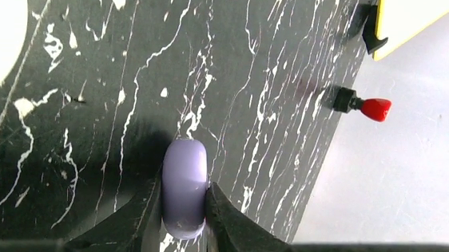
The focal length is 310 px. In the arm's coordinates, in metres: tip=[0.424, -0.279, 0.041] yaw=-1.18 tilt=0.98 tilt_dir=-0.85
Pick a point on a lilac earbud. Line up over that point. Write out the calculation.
Lilac earbud: pixel (185, 162)
Spot straight below the gripper: (149, 171)
Offset right in the picture ~ -0.003 m
Offset up in the picture ~ 0.019 m
Picture right, in the arm's axes = (cos(yaw), sin(yaw)) = (cos(-1.18), sin(-1.18)) = (0.381, -0.925)
Picture up, in the arm's axes = (-sin(yaw), cos(yaw)) = (0.925, 0.381)
Move = offset right * picture right + offset up * picture up = -0.003 * (0.381, -0.925) + 0.019 * (0.925, 0.381) = (0.016, 0.010) m
Goal = tip + move = (0.424, -0.279) + (0.016, 0.010) = (0.440, -0.269) m
Distance to move = sqrt(0.016**2 + 0.010**2) = 0.019 m
Lined up before the move (within 0.02 m)? 0.019 < 0.02, so yes
